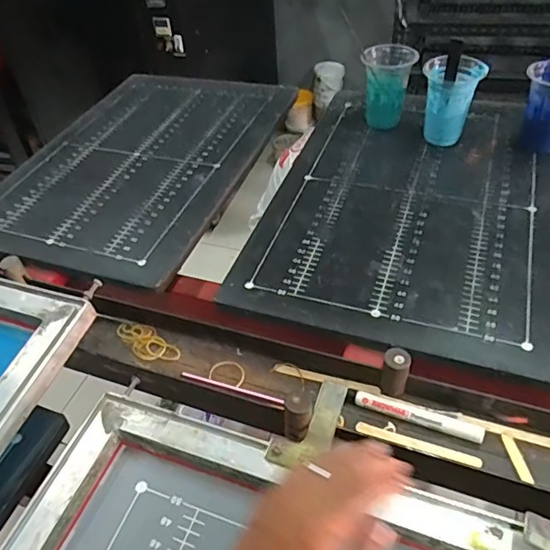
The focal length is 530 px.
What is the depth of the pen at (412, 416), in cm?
50.3
